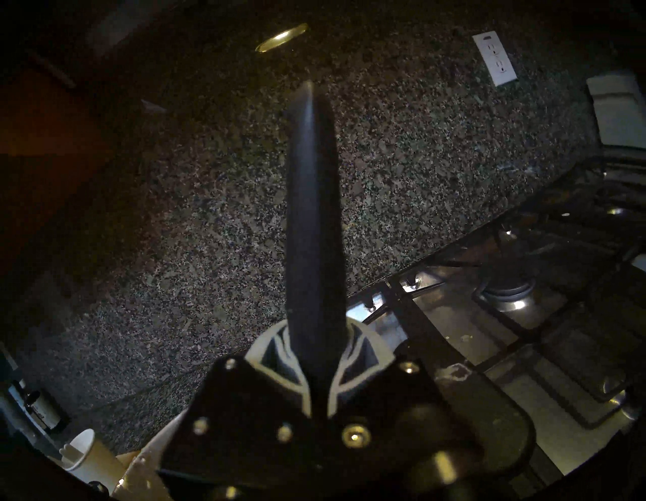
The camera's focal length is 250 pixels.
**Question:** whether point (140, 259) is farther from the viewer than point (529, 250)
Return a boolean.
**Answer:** True

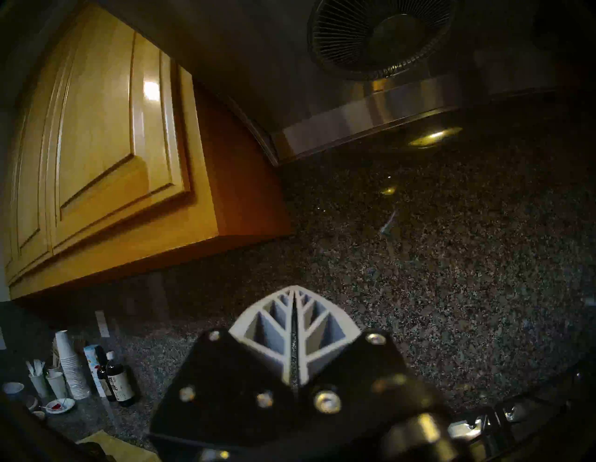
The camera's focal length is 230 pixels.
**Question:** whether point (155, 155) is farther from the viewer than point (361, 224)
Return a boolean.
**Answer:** False

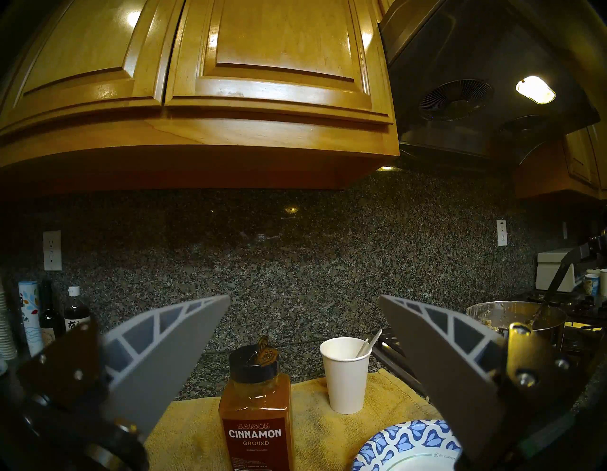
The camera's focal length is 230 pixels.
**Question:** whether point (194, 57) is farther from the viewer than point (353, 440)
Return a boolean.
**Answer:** True

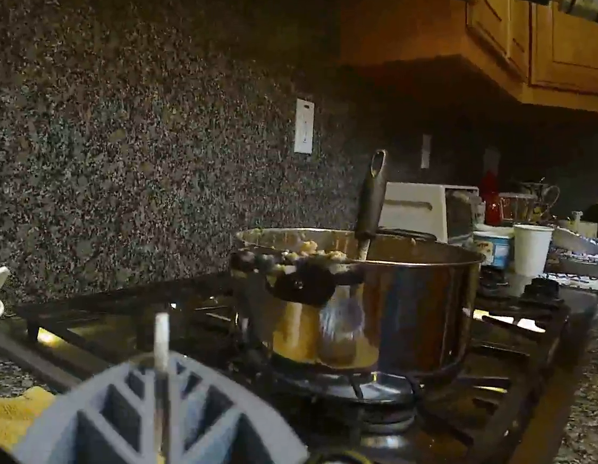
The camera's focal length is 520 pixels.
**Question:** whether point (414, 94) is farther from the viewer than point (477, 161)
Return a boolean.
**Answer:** False

